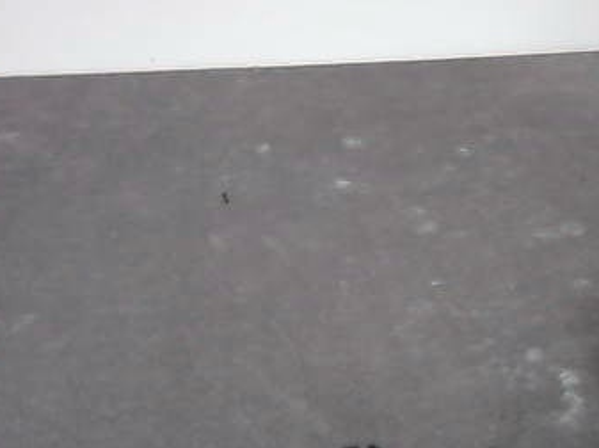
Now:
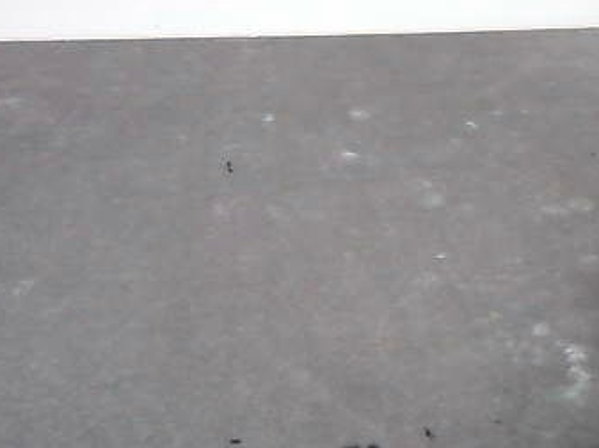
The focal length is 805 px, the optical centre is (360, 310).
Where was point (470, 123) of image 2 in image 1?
[462, 150]
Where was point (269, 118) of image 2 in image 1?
[264, 148]
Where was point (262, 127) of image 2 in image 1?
[257, 157]
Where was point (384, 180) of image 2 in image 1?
[378, 208]
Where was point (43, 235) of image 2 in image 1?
[42, 270]
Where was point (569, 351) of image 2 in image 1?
[563, 376]
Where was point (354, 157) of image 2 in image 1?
[349, 185]
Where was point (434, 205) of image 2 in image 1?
[428, 232]
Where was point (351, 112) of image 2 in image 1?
[345, 141]
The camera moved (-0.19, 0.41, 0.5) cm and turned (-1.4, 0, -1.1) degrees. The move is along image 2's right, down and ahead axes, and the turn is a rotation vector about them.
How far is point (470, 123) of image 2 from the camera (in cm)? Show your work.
Same point in image 1: (462, 150)
Lens distortion: small
With the camera's turn undone = (462, 150) rotated by (1.4, 0, 1.1) degrees = (466, 131)
Parallax in y = 131 − 123 = 8 px, too small to triangulate
Estimated depth ≈ 59.0 cm
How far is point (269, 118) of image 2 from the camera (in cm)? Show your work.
Same point in image 1: (264, 148)
Lens distortion: small
With the camera's turn undone = (264, 148) rotated by (1.4, 0, 1.1) degrees = (267, 126)
Parallax in y = 126 − 118 = 8 px, too small to triangulate
Estimated depth ≈ 59.3 cm
